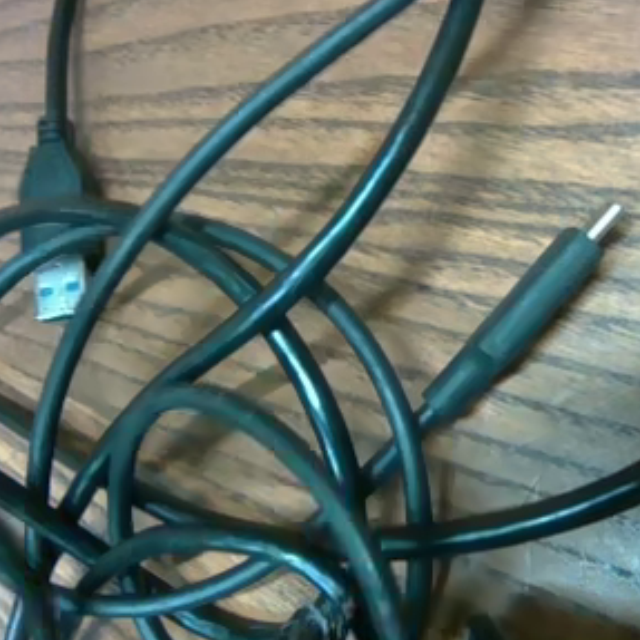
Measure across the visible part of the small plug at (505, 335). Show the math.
Physical size ≈ 4.3 cm
Opposite edges: (436, 416), (618, 205)
Size in the image = √((618 - 436)² + (416 - 205)²) = 279 px
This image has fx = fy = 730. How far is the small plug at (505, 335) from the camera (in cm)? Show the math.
Distance from the camera = focal length × physical size / size in the image = 730 × 4.3 / 279 = 11.3 cm
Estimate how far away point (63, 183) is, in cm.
16.2
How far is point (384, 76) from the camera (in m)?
0.137
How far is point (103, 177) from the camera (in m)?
0.168
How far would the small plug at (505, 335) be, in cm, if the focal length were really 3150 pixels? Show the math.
Distance from the camera = focal length × physical size / size in the image = 3150 × 4.3 / 279 = 48.5 cm
